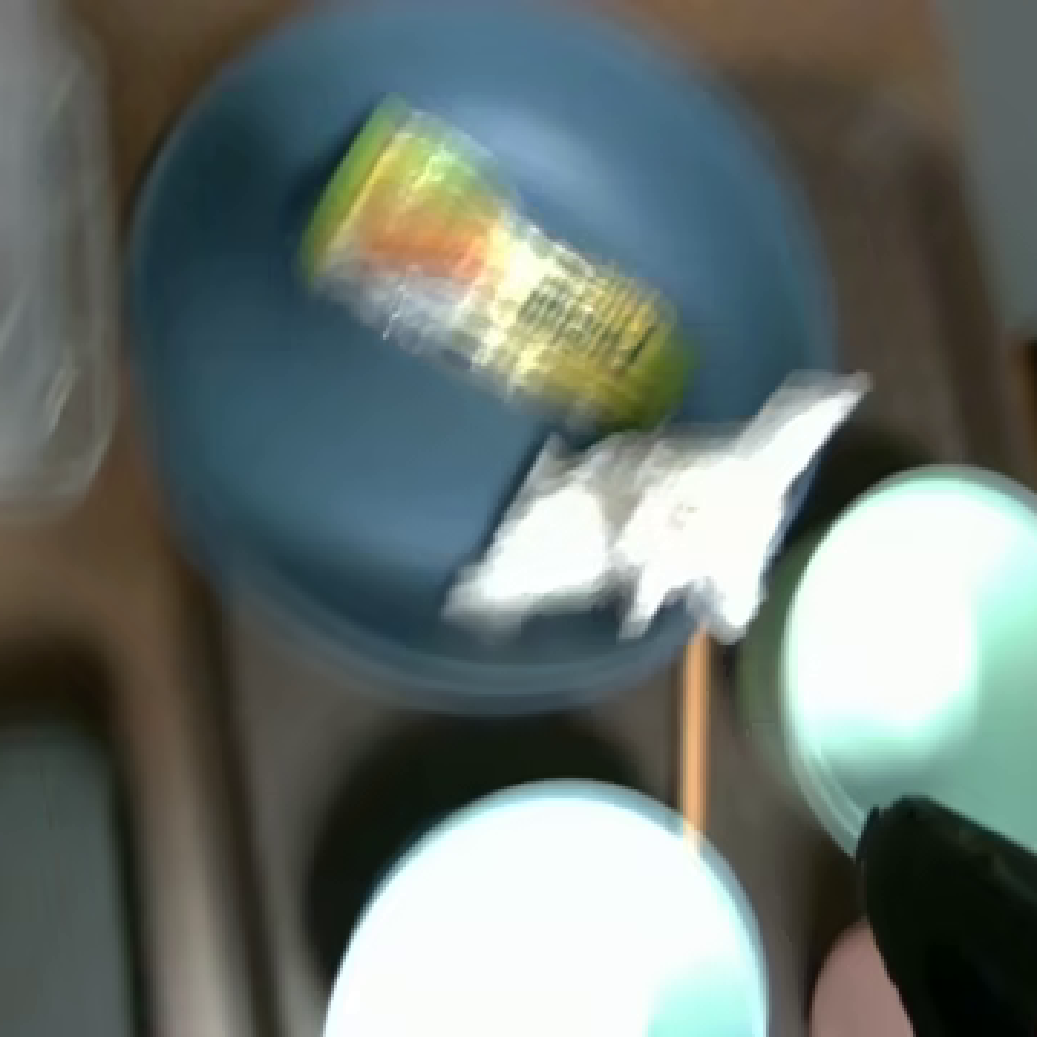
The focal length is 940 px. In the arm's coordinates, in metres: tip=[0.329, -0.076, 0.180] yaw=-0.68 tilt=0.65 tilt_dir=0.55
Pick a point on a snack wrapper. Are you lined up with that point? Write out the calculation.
Snack wrapper: at (436, 260)
Where the gripper would land, going straight down: (251, 726)
Gap right in the picture ≈ 0.048 m
Gap up in the picture ≈ 0.141 m
Picture right, in the arm's axes = (cos(yaw), sin(yaw)) = (cos(-0.68), sin(-0.68)) = (0.778, -0.629)
Picture up, in the arm's axes = (-sin(yaw), cos(yaw)) = (0.629, 0.778)
Move = gap right × picture right + gap up × picture up = 0.048 × (0.778, -0.629) + 0.141 × (0.629, 0.778) = (0.126, 0.080) m
New position = tip + move = (0.329, -0.076) + (0.126, 0.080) = (0.455, 0.004) m
Distance to move = √(0.126² + 0.080²) = 0.149 m
Lined up (within 0.02 m)? 0.149 ≥ 0.02, so no
